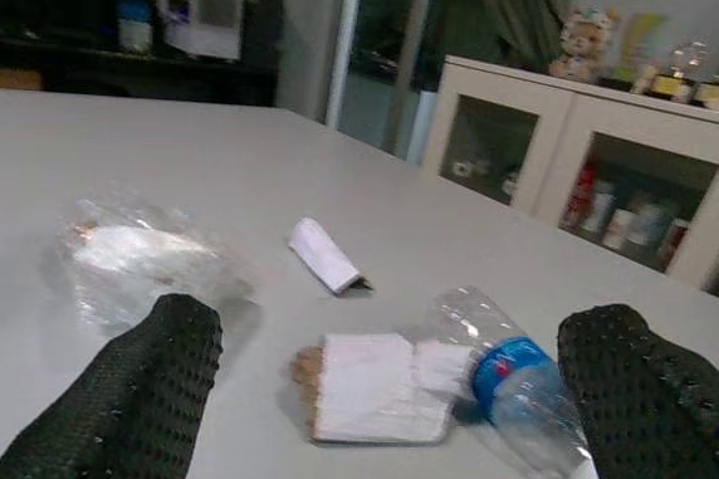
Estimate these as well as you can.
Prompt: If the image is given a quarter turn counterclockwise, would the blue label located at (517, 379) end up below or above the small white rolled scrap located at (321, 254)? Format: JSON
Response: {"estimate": "above"}

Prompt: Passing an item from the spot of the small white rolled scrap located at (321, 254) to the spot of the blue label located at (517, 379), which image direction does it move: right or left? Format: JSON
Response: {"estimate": "right"}

